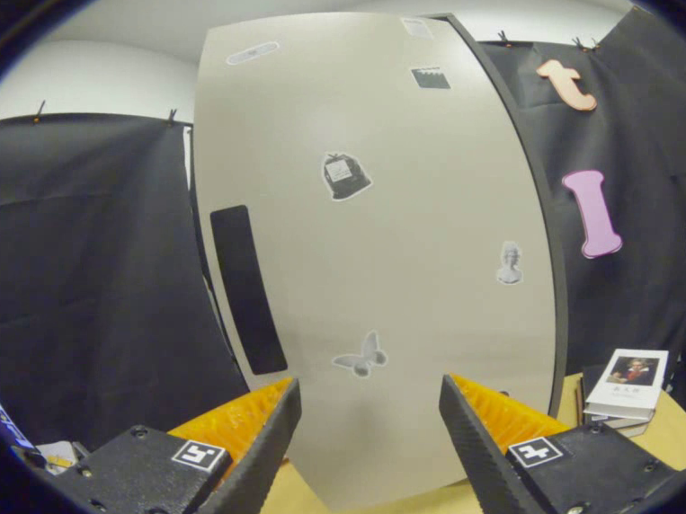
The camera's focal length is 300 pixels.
checking depth order, pixel (142, 386) or pixel (516, 450) nearer the camera?
pixel (516, 450)
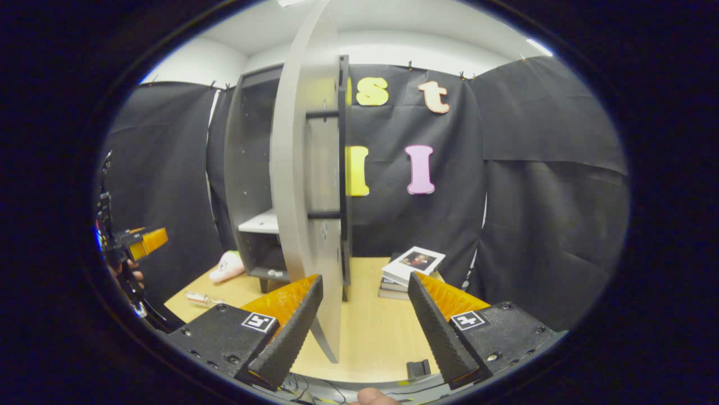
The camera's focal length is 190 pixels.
checking depth order, pixel (356, 297) or pixel (394, 147) nearer the camera?
pixel (356, 297)
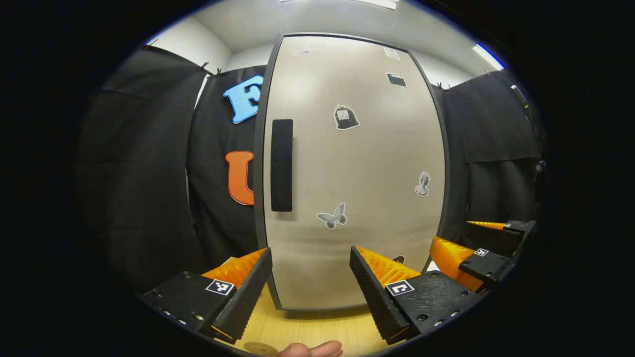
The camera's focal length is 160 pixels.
checking depth order, pixel (230, 192) or the cabinet door at (354, 173) nearer the camera?
the cabinet door at (354, 173)
